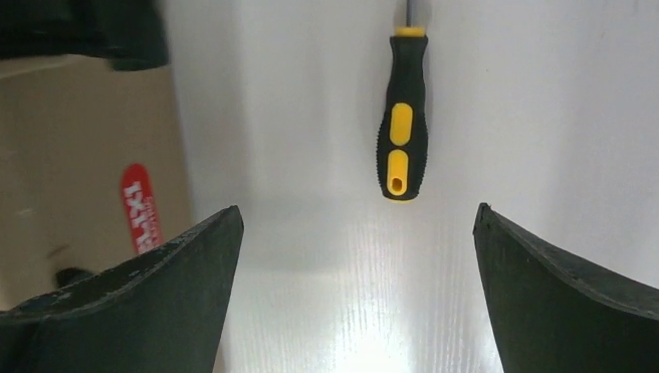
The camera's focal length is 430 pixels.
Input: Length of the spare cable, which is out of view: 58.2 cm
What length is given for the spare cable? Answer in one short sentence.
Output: The spare cable is given as 58.2 cm long.
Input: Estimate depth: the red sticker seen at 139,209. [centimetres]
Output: It's about 24.9 cm away.
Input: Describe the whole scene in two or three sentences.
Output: A screwdriver with a black and yellow handle lies on a pale, slightly shiny surface, with its shaft running out of the top of the picture. On the left is a brown, box-like object with a red patch bearing white marks, and a blurry dark object above it. Two dark gripper fingers reach in from the lower corners.
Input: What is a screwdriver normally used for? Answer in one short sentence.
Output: It is used for tightening or loosening screws.
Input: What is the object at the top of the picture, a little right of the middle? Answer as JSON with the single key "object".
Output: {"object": "screwdriver"}
